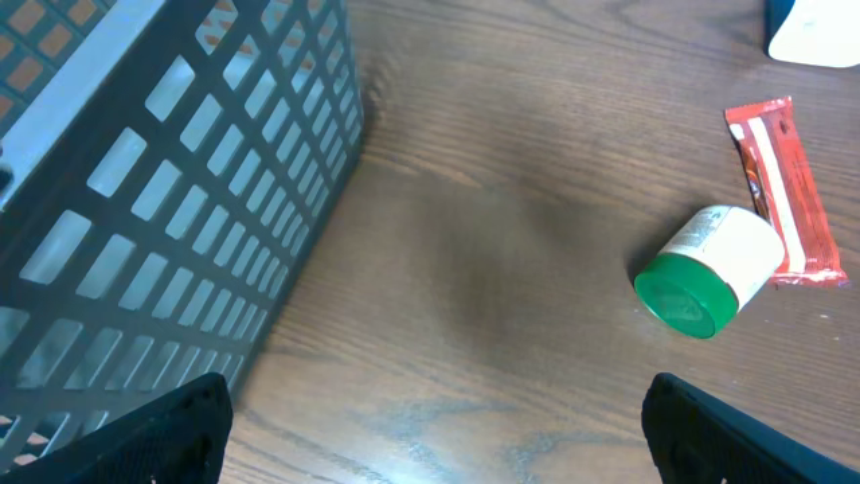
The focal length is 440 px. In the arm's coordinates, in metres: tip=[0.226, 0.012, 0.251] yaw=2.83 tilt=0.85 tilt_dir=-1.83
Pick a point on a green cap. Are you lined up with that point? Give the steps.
Green cap: at (681, 291)
Where the gripper would land if it went straight down: (450, 414)
Gap right in the image ≈ 0.162 m
Gap up in the image ≈ 0.081 m
Image right, in the arm's axes = (cos(yaw), sin(yaw)) = (cos(2.83), sin(2.83)) = (-0.952, 0.307)
Image up, in the arm's axes = (-sin(yaw), cos(yaw)) = (-0.307, -0.952)
Move = gap right · image right + gap up · image up = 0.162 · (-0.952, 0.307) + 0.081 · (-0.307, -0.952) = (-0.179, -0.027) m
New position = tip + move = (0.226, 0.012) + (-0.179, -0.027) = (0.047, -0.015) m
Length of the move = √((-0.179)² + (-0.027)²) = 0.181 m
Lined up (within 0.02 m)? 0.181 ≥ 0.02, so no
